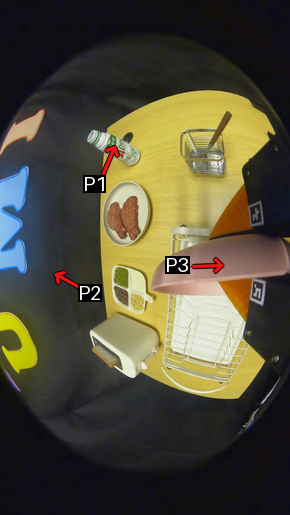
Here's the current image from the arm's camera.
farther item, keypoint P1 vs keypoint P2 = keypoint P2
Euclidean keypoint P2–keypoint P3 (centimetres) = 54.2
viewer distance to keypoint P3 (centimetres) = 7.2
